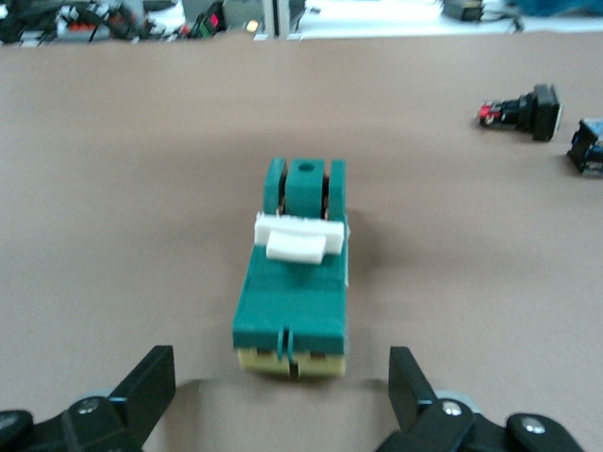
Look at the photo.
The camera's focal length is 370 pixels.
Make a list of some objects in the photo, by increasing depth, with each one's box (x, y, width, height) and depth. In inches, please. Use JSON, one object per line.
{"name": "green terminal block", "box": [233, 158, 117, 219], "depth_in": 5.5}
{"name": "black electrical component", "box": [478, 84, 84, 57], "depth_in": 11.8}
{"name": "black electrical component", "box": [187, 0, 40, 39], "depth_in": 26.5}

